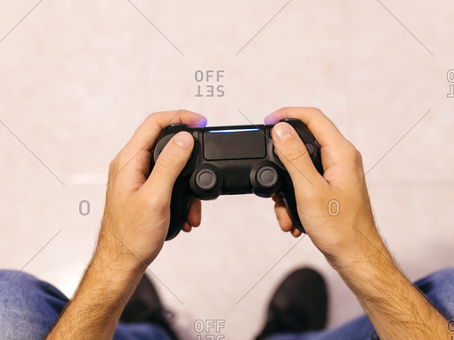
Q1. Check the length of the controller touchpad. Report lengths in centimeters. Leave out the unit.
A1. 6

